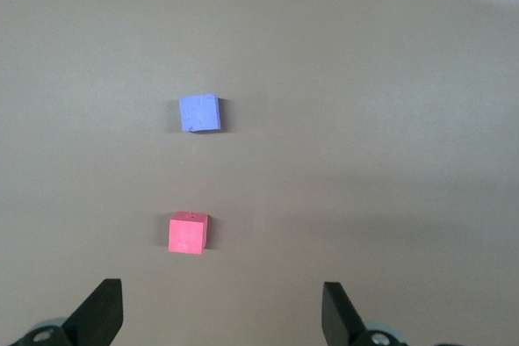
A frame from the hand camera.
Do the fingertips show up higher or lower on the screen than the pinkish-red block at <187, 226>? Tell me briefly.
The fingertips are lower in the frame.

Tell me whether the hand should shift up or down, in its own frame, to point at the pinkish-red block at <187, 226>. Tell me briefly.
You'd move down.

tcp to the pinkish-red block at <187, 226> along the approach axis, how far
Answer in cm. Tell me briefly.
Around 43.2 centimetres forward.

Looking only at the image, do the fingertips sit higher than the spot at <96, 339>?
Yes.

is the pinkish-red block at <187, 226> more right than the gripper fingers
No

